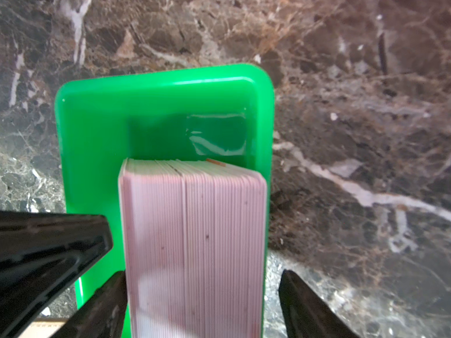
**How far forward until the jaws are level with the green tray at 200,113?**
Approx. 50 millimeters.

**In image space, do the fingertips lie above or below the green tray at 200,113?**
Below.

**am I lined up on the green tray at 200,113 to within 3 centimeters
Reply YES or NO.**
NO.

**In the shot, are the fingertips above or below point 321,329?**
Above.

